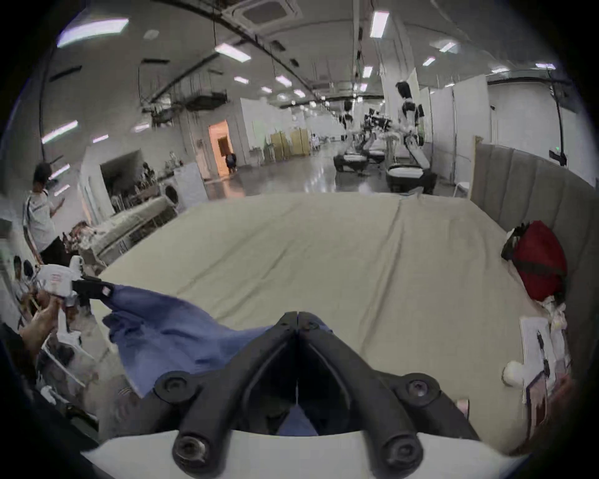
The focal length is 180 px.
Does point (167, 129) lie beyond 13 metres of the camera?
a) Yes
b) No
b) No
So how far away from us is point (321, 195) in this picture?
a) 2.16 metres
b) 10.38 metres
c) 4.74 metres
d) 0.99 metres
d) 0.99 metres
Tell me the distance from the viewpoint to point (354, 222).
a) 0.15 metres
b) 0.07 metres
c) 0.31 metres
d) 0.65 metres
d) 0.65 metres
What's the camera depth reading for point (377, 181)?
a) 7.01 metres
b) 4.40 metres
c) 2.76 metres
d) 11.17 metres
c) 2.76 metres
Range to point (297, 250)?
a) 0.84 metres
b) 0.54 metres
b) 0.54 metres
